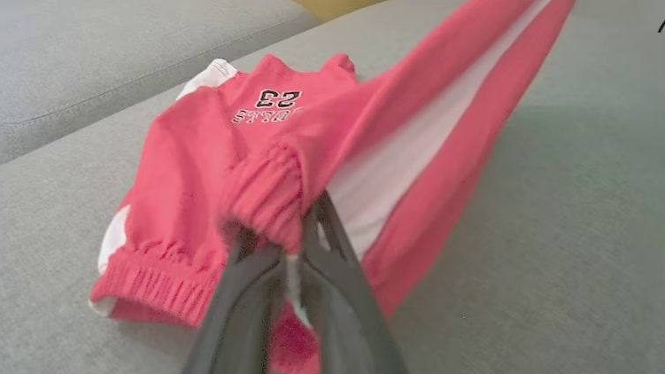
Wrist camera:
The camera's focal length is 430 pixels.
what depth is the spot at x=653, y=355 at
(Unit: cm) The spot at x=653, y=355 sits about 20.7 cm away.
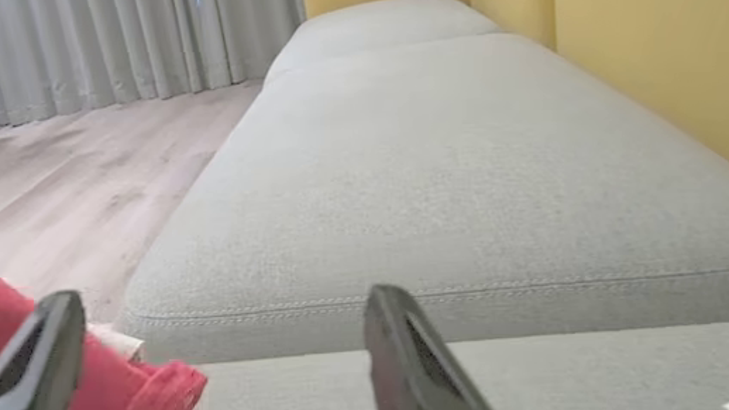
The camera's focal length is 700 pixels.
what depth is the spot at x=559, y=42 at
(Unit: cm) The spot at x=559, y=42 sits about 148.5 cm away.
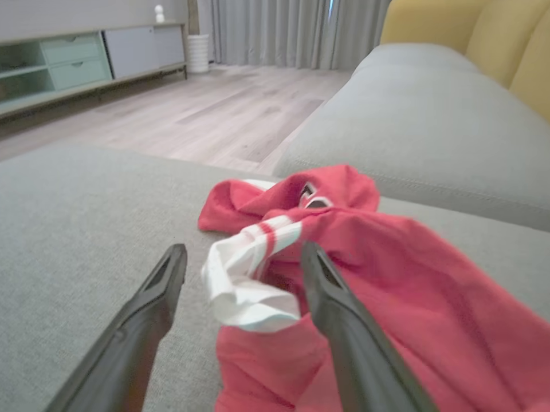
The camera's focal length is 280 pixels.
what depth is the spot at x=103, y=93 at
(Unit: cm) The spot at x=103, y=93 sits about 237.7 cm away.
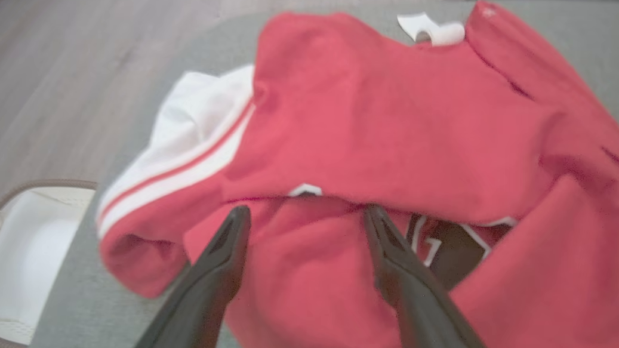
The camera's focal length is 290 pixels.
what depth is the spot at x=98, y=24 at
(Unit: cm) The spot at x=98, y=24 sits about 92.5 cm away.
